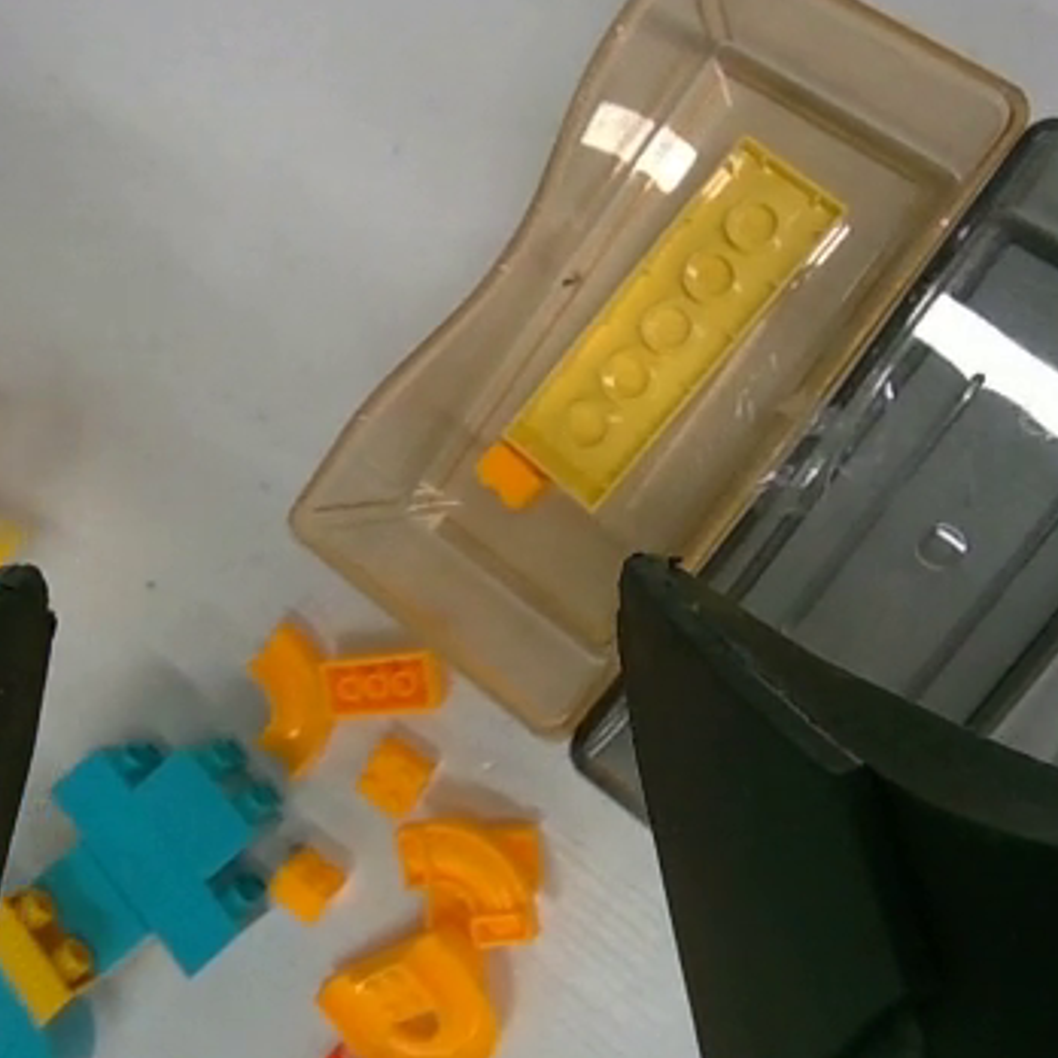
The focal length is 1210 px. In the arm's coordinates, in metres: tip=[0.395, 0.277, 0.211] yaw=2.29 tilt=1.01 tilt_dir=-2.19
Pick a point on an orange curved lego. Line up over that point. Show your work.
Orange curved lego: pixel (411, 1007)
Spot straight below the gripper: (596, 561)
Error right in the picture: about -0.053 m
Error up in the picture: about -0.120 m
Picture right, in the arm's axes = (cos(yaw), sin(yaw)) = (cos(2.29), sin(2.29)) = (-0.659, 0.752)
Picture up, in the arm's axes = (-sin(yaw), cos(yaw)) = (-0.752, -0.659)
Move = error right * picture right + error up * picture up = -0.053 * (-0.659, 0.752) + (-0.120) * (-0.752, -0.659) = (0.125, 0.039) m
New position = tip + move = (0.395, 0.277) + (0.125, 0.039) = (0.520, 0.316) m
Distance to move = sqrt(0.125^2 + 0.039^2) = 0.131 m
Lined up before moving (within 0.02 m)? 0.131 >= 0.02, so no
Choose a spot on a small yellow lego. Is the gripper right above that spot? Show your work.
Small yellow lego: pixel (399, 770)
Spot straight below the gripper: (596, 561)
Error right in the picture: about -0.054 m
Error up in the picture: about -0.056 m
Picture right, in the arm's axes = (cos(yaw), sin(yaw)) = (cos(2.29), sin(2.29)) = (-0.659, 0.752)
Picture up, in the arm's axes = (-sin(yaw), cos(yaw)) = (-0.752, -0.659)
Move = error right * picture right + error up * picture up = -0.054 * (-0.659, 0.752) + (-0.056) * (-0.752, -0.659) = (0.078, -0.004) m
New position = tip + move = (0.395, 0.277) + (0.078, -0.004) = (0.473, 0.273) m
Distance to move = sqrt(0.078^2 + (-0.004)^2) = 0.078 m
Lined up (within 0.02 m)? 0.078 >= 0.02, so no
